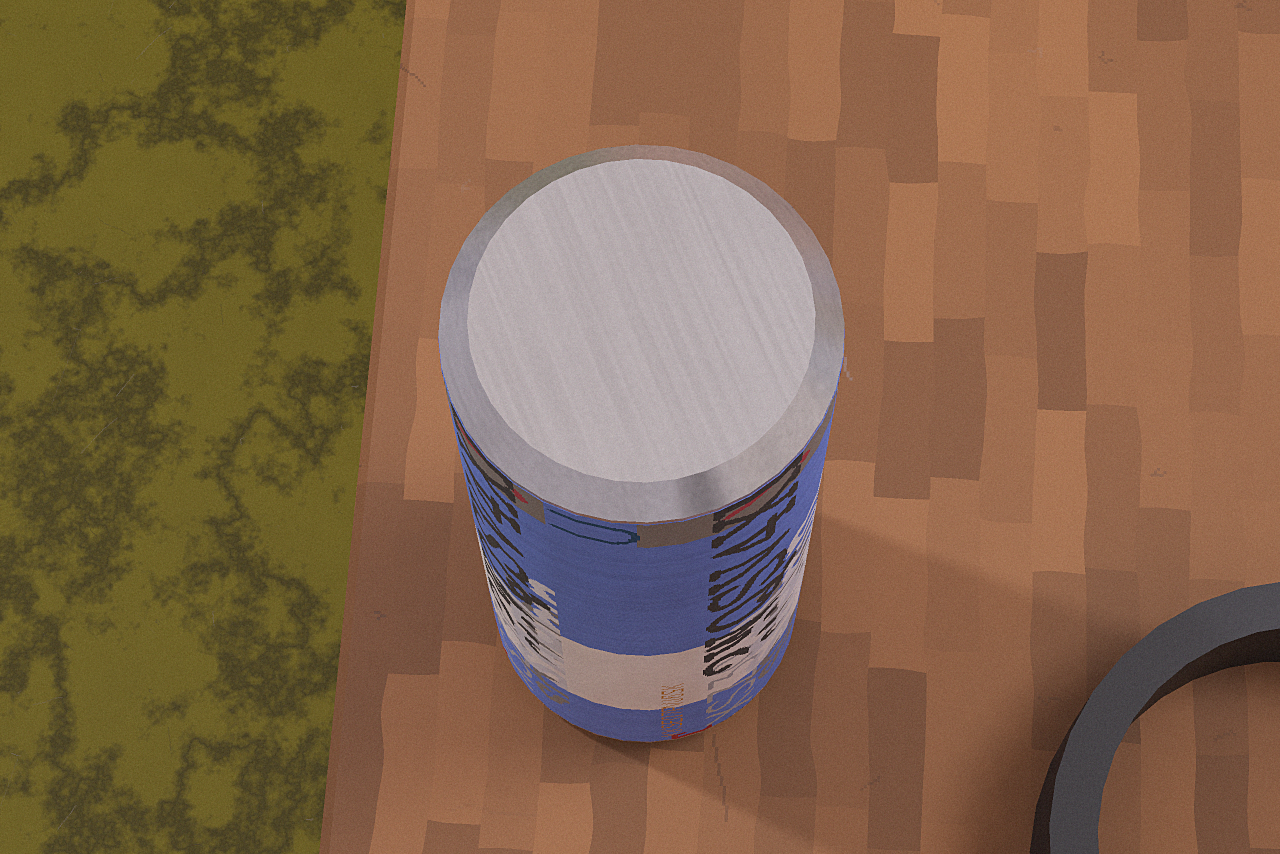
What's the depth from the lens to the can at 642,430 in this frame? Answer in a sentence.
The depth of the can at 642,430 is 0.334 metres.
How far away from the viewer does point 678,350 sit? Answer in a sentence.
The camera is separated from point 678,350 by 0.338 metres.
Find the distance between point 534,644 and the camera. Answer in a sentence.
From the viewpoint of this photo, point 534,644 is 0.417 metres away.
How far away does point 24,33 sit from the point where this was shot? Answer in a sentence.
The camera is separated from point 24,33 by 1.312 metres.
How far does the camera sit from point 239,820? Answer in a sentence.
The camera's distance to point 239,820 comes out to 1.179 metres.
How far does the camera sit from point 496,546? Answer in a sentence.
The camera's distance to point 496,546 comes out to 0.381 metres.
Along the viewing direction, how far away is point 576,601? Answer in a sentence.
In this image, the depth of point 576,601 is roughly 0.376 metres.
